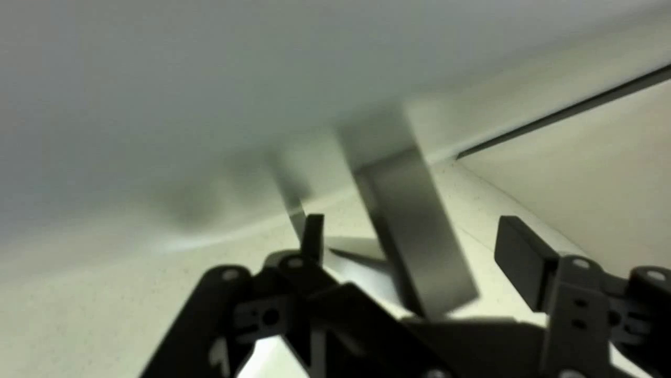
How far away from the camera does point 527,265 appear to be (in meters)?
0.138

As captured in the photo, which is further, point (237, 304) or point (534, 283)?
point (534, 283)

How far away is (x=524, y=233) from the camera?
14.3 centimetres

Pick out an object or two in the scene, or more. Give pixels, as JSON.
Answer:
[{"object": "silver handle", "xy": [426, 247]}]

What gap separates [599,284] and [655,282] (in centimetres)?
1.4

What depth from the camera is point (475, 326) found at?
0.310ft

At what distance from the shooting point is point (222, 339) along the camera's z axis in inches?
3.58

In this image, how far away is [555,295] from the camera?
0.096 m

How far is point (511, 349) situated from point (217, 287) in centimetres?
7.5

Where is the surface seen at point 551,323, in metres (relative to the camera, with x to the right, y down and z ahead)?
(0.048, 0.030, 0.086)

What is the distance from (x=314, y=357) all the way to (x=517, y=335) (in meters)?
0.051

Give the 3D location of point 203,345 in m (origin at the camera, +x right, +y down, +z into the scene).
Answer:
(-0.030, 0.034, 0.085)

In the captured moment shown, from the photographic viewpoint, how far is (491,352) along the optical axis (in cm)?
8.6

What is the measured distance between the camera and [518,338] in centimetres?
9.0

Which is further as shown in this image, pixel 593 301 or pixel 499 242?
pixel 499 242

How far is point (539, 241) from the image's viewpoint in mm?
134
